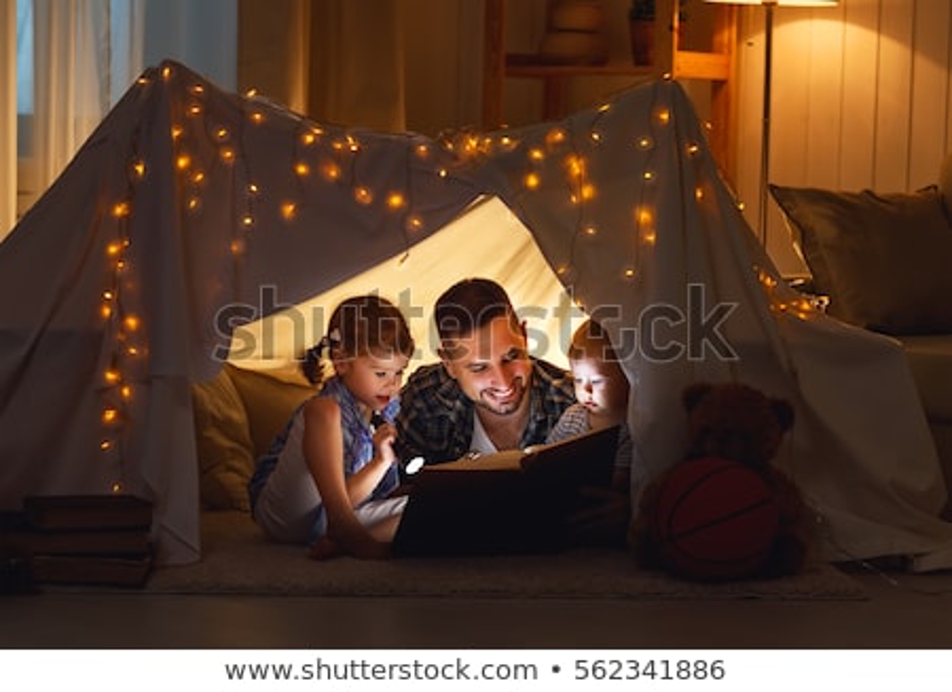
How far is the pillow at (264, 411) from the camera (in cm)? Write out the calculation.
Edges: (257, 370), (257, 459)
Physical size ~ 19.6 cm
Apparent size = 459 - 370 = 89 px
Focal length ~ 1870 px
Distance from the camera = focal length * physical size / apparent size = 1870 * 19.6 / 89 = 411.8 cm
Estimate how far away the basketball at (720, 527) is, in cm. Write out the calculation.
Edges: (646, 520), (780, 520)
Physical size ~ 22.7 cm
Apparent size = 780 - 646 = 134 px
Distance from the camera = focal length * physical size / apparent size = 1870 * 22.7 / 134 = 316.8 cm
